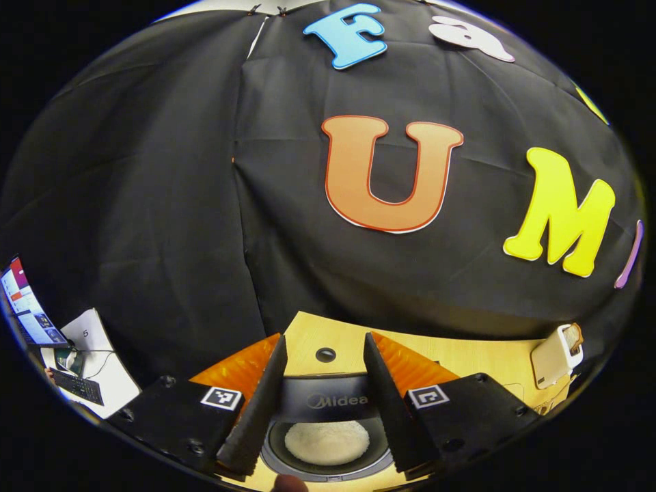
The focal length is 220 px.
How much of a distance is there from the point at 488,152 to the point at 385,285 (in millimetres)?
420

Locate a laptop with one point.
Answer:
[25,311]

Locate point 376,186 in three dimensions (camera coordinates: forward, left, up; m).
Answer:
(0.453, -0.108, 0.150)

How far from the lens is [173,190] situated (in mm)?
472

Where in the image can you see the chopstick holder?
(555,356)

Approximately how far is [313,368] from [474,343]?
482 mm

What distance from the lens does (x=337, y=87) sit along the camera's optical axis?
414mm

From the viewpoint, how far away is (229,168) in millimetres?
572

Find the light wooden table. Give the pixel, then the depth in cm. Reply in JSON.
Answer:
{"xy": [473, 356], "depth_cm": 43.9}

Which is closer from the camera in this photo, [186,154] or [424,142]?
[424,142]

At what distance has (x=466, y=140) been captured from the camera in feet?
1.07

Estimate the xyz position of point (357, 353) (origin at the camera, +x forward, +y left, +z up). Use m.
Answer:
(0.488, -0.076, -0.313)

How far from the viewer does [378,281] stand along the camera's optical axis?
19.81 inches

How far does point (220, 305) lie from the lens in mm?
676

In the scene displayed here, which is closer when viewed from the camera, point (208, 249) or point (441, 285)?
point (441, 285)

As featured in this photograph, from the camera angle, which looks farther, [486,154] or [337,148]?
[337,148]

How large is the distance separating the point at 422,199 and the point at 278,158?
385mm

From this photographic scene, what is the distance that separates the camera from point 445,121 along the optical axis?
33.4cm

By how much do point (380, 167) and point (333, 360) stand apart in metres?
0.53

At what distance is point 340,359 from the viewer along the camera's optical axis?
47.0cm

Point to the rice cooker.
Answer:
(329,402)
